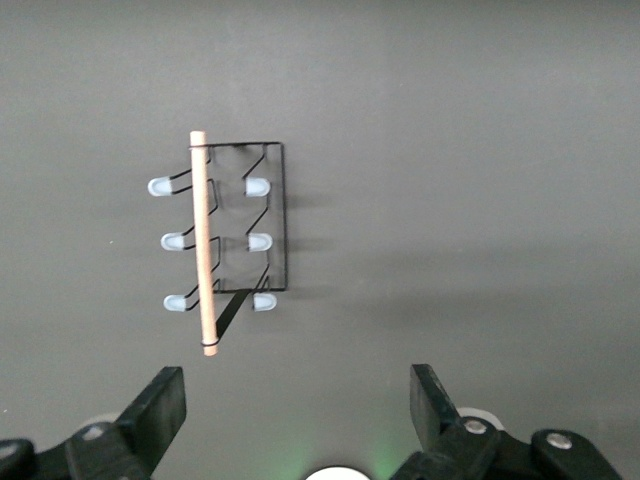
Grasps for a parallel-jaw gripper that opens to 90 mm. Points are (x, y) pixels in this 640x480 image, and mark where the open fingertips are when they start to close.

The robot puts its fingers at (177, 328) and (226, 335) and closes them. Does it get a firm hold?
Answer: No

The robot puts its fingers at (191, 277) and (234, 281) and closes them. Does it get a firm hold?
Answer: Yes

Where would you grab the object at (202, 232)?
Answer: [[189, 281], [235, 262]]

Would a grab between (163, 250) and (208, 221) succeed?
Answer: No

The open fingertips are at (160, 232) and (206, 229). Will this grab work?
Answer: No

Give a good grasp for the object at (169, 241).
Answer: [[183, 220], [185, 252]]

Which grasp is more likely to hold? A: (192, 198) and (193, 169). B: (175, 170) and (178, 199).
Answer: B

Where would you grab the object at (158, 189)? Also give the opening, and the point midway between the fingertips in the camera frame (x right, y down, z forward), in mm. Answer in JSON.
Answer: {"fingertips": [[169, 167], [172, 201]], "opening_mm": 40, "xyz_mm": [-178, -70, 453]}

